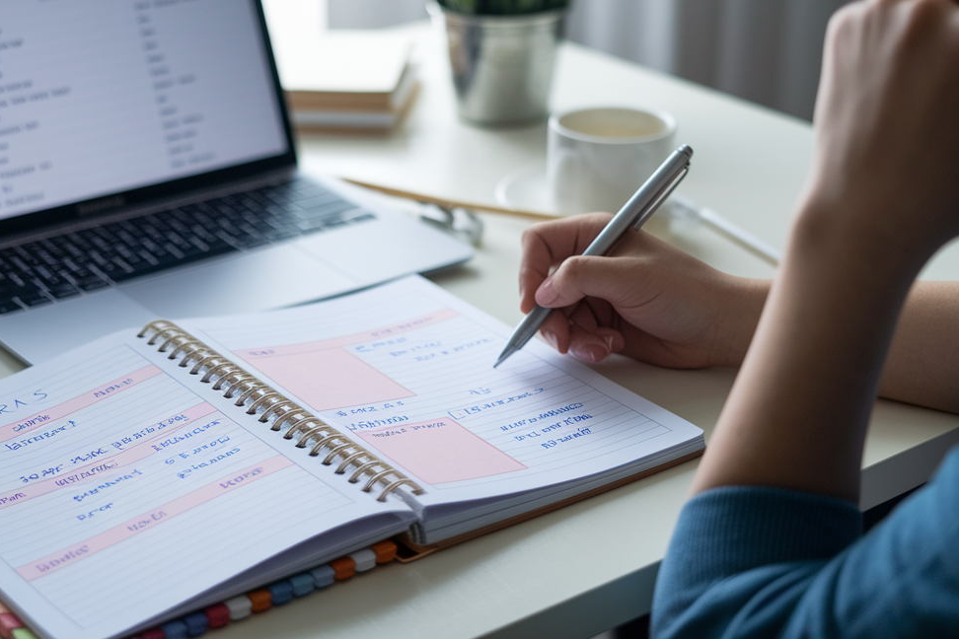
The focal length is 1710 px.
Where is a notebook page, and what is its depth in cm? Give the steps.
Pixel: (446, 390)
Endpoints: (184, 321), (696, 442)
Span in the image = √((696 - 184)² + (442 - 321)²) = 526 px
Actual span ≈ 25.2 cm
Depth = focal length · actual span / span in the image = 1710 · 25.2 / 526 = 81.9 cm
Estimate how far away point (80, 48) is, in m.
1.015
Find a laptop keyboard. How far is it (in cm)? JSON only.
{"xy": [148, 246], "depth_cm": 98.9}
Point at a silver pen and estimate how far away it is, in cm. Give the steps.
Pixel: (614, 234)
Endpoints: (492, 365), (692, 151)
Span in the image = √((692 - 492)² + (365 - 151)²) = 293 px
Actual span ≈ 14.9 cm
Depth = focal length · actual span / span in the image = 1710 · 14.9 / 293 = 87.0 cm
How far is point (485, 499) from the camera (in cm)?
73.3
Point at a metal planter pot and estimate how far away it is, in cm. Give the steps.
Pixel: (501, 63)
Endpoints: (486, 16), (522, 124)
Span in the image = √((522 - 486)² + (124 - 16)²) = 114 px
Actual span ≈ 8.1 cm
Depth = focal length · actual span / span in the image = 1710 · 8.1 / 114 = 121.5 cm
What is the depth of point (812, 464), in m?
0.683
